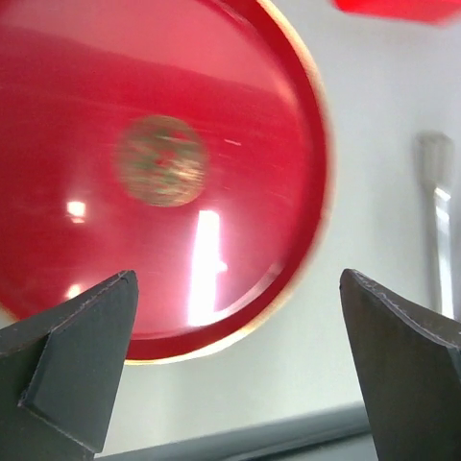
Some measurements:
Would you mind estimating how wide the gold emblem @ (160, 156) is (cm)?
Looks like 6.9 cm.
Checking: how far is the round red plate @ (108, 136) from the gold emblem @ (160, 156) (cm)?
4.1 cm
